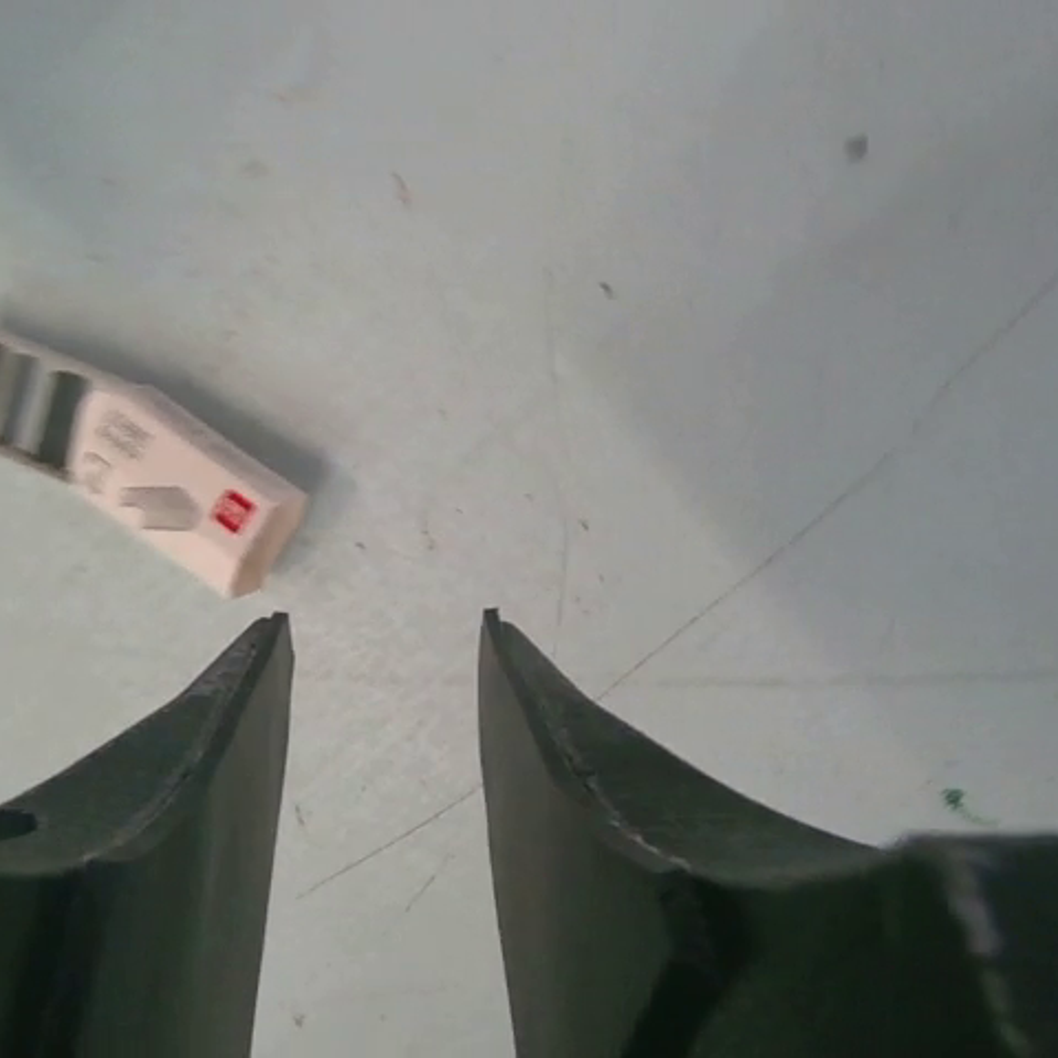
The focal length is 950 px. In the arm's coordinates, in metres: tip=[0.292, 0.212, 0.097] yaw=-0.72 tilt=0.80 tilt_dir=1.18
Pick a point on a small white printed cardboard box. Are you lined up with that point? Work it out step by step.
Small white printed cardboard box: pixel (82, 424)
Going straight down, the gripper lands at: (493, 551)
Offset right in the image: about -0.102 m
Offset up in the image: about 0.029 m
Image right, in the arm's axes = (cos(yaw), sin(yaw)) = (cos(-0.72), sin(-0.72)) = (0.752, -0.659)
Image up, in the arm's axes = (-sin(yaw), cos(yaw)) = (0.659, 0.752)
Move = offset right * image right + offset up * image up = -0.102 * (0.752, -0.659) + 0.029 * (0.659, 0.752) = (-0.058, 0.089) m
Target = tip + move = (0.292, 0.212) + (-0.058, 0.089) = (0.234, 0.301) m
Distance to move = sqrt((-0.058)^2 + 0.089^2) = 0.106 m
Lined up (within 0.02 m)? 0.106 >= 0.02, so no
